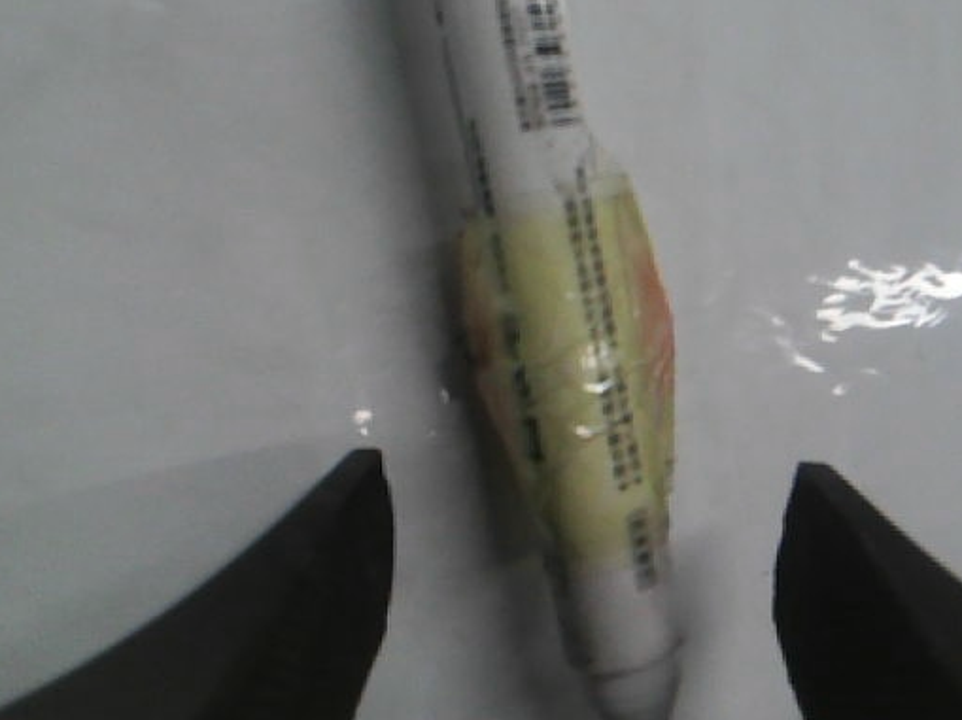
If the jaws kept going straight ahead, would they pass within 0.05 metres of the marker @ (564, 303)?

yes

